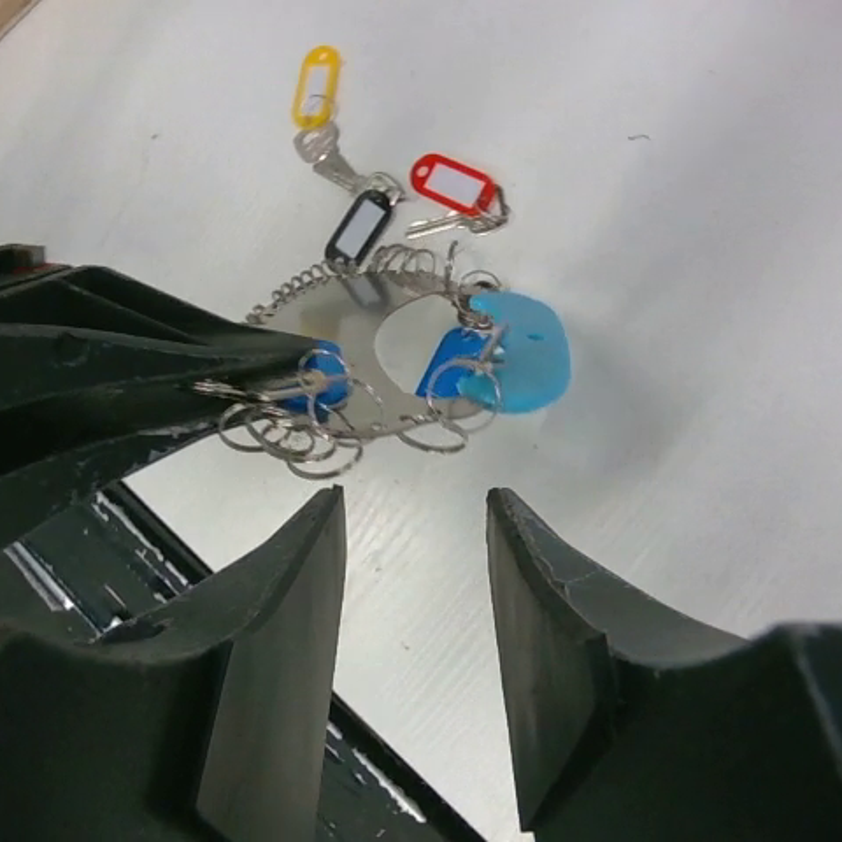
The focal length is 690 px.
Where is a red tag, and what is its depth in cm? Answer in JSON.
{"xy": [462, 188], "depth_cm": 34.0}
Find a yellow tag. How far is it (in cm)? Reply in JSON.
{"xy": [313, 106], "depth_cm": 37.3}
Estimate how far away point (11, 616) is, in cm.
41.4
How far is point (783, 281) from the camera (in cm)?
29.0
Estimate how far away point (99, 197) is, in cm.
42.2
